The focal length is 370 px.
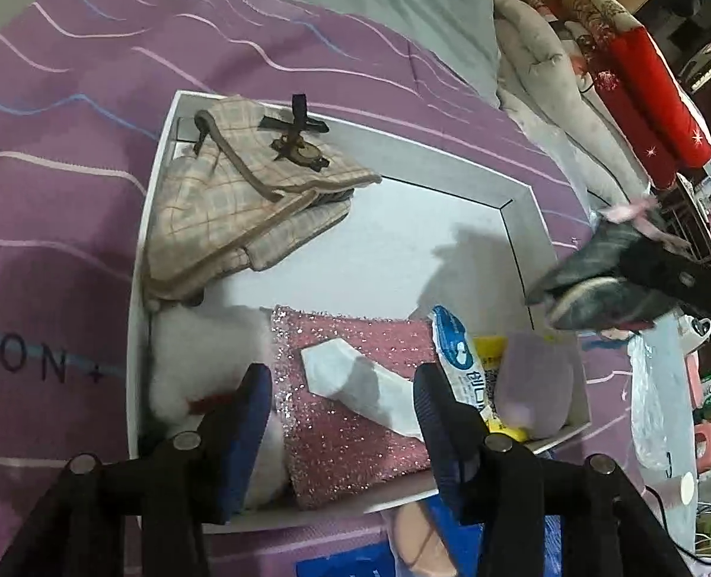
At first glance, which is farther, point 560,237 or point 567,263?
point 560,237

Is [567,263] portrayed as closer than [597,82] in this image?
Yes

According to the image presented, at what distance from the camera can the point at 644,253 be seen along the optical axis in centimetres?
12.5

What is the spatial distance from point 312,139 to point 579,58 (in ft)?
2.19

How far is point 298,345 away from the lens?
14.5cm

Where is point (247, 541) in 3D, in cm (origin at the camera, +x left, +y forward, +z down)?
(4.1, 11.5, 10.1)

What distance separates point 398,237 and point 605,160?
73.6 centimetres

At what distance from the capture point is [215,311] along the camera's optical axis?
0.13 metres

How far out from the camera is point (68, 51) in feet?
0.44

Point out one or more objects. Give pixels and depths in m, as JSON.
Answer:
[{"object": "beige plaid pouch", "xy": [250, 187], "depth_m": 0.139}, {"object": "white shallow box", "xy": [523, 223], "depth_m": 0.271}, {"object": "blue-white packet", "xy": [464, 359], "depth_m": 0.186}, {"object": "white sock", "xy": [363, 382], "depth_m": 0.147}]

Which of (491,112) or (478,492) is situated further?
(491,112)

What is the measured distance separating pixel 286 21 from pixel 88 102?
0.559 ft

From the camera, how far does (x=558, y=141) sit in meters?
0.43

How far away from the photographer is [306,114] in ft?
0.59

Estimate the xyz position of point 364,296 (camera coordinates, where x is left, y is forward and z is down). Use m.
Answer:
(-0.005, 0.197, 0.004)

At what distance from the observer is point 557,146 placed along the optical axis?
1.408ft

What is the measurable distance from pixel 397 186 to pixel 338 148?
5.4cm

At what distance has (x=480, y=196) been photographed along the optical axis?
0.27 metres
